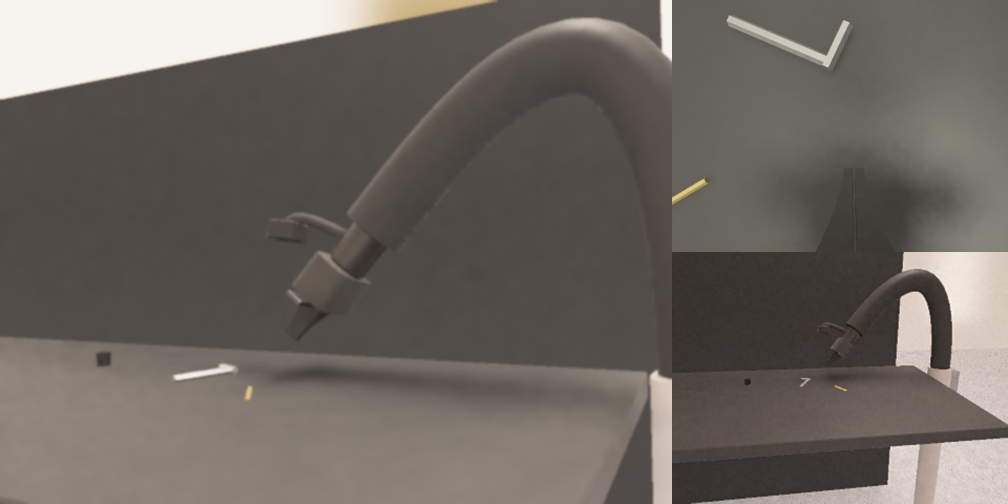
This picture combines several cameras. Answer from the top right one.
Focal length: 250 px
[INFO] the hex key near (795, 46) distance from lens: 168 mm
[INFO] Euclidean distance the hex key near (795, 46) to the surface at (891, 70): 65 mm
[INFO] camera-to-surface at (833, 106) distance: 166 mm
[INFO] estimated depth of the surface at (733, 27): 183 mm
